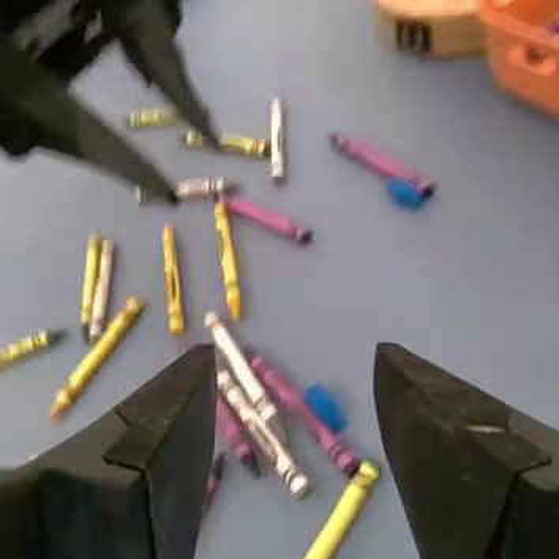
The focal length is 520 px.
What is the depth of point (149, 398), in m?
0.08
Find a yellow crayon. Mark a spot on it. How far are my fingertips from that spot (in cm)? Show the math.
Where the fingertips would meet: pixel (301, 370), depth: about 10.9 cm
Yellow crayon: pixel (131, 310), depth: about 34.1 cm
Forward = object depth - fingertip depth = 34.1 - 10.9 = 23.2 cm
Right of the fingertips: about -9.0 cm
Down from the fingertips: about 0.0 cm
Total distance = sqrt(forward^2 + right^2 + down^2) = sqrt(23.2^2 + (-9.0)^2 + 0.0^2) = 24.9 cm
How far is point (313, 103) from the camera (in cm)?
39.2
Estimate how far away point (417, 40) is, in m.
0.36
